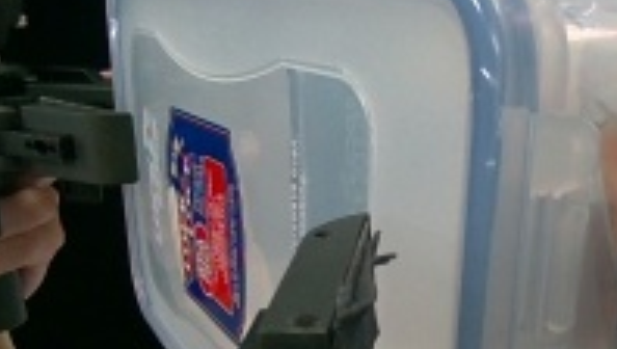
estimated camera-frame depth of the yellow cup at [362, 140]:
No yellow cup in this image
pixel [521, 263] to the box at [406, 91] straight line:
3.0 cm
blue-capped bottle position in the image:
Not found
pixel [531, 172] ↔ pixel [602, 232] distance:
1.9 cm
